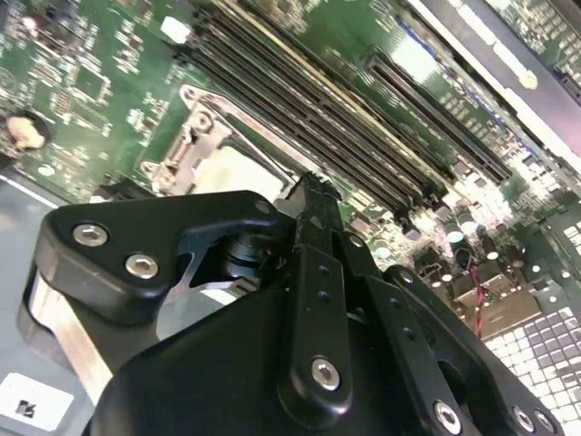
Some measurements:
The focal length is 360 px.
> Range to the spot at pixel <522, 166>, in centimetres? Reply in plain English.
In camera coordinates, the spot at pixel <522, 166> has a depth of 17.8 centimetres.
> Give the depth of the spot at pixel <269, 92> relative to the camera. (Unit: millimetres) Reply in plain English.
Measured from the camera, the spot at pixel <269, 92> is 171 millimetres away.
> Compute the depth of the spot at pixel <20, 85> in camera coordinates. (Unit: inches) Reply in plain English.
Along the camera's viewing axis, the spot at pixel <20, 85> is 7.5 inches out.
